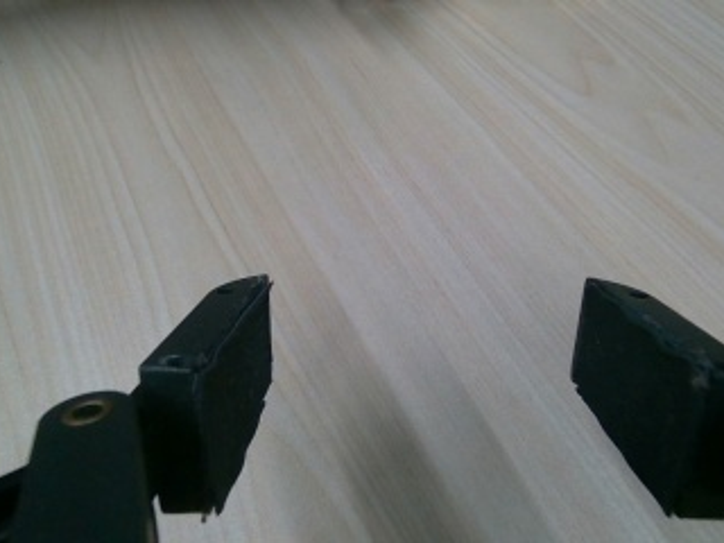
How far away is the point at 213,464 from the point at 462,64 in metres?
0.19

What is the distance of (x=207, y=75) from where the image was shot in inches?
8.32

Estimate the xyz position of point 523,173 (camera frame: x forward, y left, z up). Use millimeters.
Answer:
(176, -59, 36)

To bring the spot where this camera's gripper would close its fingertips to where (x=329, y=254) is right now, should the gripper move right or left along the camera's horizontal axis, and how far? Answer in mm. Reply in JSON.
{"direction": "left", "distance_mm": 23}

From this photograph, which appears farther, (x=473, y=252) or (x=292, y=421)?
(x=473, y=252)

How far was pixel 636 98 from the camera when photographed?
0.19 metres

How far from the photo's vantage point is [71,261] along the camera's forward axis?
166 mm

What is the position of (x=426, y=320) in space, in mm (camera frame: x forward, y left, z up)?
(149, -20, -15)

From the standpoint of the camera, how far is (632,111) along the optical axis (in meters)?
0.19

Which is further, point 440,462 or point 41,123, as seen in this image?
point 41,123

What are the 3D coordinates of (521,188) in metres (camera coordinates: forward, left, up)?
(0.173, -0.057, 0.029)

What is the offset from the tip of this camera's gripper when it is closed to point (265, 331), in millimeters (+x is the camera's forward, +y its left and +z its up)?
(-21, 30, -5)

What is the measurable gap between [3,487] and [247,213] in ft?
0.40

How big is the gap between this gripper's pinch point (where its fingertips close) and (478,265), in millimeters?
53

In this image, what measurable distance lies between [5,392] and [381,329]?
111 millimetres

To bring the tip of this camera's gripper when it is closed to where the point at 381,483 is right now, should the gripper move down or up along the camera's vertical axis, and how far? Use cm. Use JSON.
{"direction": "down", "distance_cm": 4.8}

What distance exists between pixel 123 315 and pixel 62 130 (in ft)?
0.31

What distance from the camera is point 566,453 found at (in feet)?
0.42

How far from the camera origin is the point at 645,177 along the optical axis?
0.17 m

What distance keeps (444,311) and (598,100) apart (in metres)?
0.11

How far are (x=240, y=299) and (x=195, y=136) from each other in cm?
13.0

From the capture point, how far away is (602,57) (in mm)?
206

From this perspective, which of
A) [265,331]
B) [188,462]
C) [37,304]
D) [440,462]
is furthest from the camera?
[37,304]

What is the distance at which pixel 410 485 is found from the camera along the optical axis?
12.7 centimetres

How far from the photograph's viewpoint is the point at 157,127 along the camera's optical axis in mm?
196

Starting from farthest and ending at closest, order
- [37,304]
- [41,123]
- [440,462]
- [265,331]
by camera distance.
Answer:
1. [41,123]
2. [37,304]
3. [440,462]
4. [265,331]

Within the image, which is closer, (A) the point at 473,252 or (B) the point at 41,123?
(A) the point at 473,252
